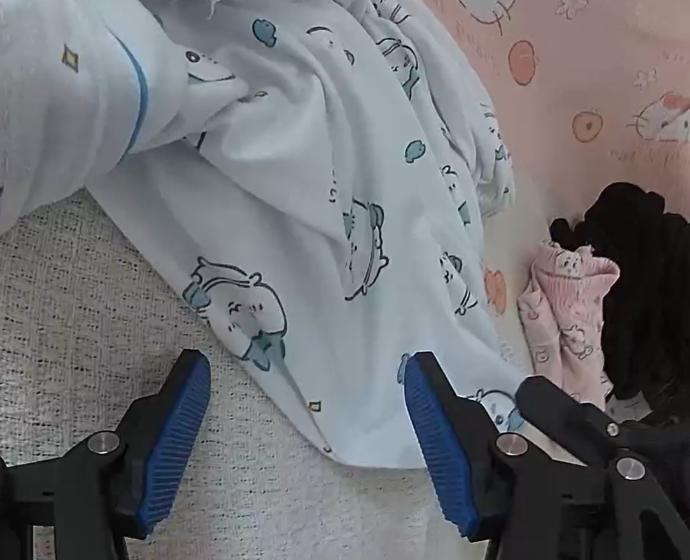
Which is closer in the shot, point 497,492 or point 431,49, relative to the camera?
point 497,492

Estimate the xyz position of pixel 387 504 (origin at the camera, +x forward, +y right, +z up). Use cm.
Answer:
(17.0, 2.0, -9.8)

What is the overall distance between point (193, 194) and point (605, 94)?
0.71 m

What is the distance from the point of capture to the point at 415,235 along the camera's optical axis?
0.16m

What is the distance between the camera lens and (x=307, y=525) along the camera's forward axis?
138mm

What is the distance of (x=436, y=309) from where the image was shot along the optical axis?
0.16 meters

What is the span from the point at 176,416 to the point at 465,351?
11.5 cm

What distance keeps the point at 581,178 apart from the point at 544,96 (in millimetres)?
175

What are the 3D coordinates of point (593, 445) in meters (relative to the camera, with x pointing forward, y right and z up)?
(0.135, 0.094, -0.063)

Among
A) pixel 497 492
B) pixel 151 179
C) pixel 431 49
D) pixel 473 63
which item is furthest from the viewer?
pixel 473 63

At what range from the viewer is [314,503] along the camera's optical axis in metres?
0.14

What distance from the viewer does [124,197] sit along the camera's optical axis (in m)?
0.11

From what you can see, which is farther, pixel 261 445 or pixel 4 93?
pixel 261 445

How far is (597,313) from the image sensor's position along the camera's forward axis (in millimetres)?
347

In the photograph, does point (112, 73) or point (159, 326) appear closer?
point (112, 73)

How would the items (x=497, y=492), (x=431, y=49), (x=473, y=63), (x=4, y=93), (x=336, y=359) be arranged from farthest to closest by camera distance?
(x=473, y=63), (x=431, y=49), (x=336, y=359), (x=497, y=492), (x=4, y=93)

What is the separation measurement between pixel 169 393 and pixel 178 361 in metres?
0.01

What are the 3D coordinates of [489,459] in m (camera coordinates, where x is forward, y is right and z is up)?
(0.080, 0.030, -0.037)

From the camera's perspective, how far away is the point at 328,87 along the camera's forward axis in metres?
0.13

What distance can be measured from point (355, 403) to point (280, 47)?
12.4 centimetres

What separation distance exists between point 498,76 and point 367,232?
0.39 m

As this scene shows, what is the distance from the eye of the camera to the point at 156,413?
8.6 centimetres

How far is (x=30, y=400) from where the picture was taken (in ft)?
0.27
